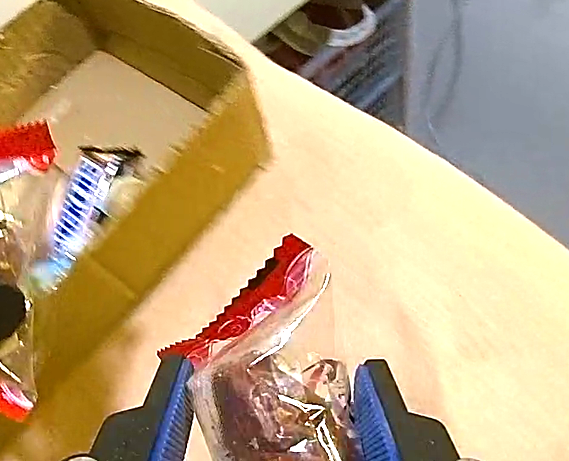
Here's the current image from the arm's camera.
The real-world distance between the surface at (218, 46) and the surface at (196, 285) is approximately 10.6 cm.
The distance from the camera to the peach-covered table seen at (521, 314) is 20.3 cm.
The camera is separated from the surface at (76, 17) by 28.8 cm.
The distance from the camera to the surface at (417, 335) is 20.6 cm.
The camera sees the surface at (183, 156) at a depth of 19.3 cm.
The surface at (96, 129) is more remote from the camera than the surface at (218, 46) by 7.0 cm.
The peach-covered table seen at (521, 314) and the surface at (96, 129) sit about 24.0 cm from each other.
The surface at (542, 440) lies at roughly 17.8 cm from the camera.
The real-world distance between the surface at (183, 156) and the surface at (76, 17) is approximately 16.9 cm.
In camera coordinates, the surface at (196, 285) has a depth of 23.3 cm.
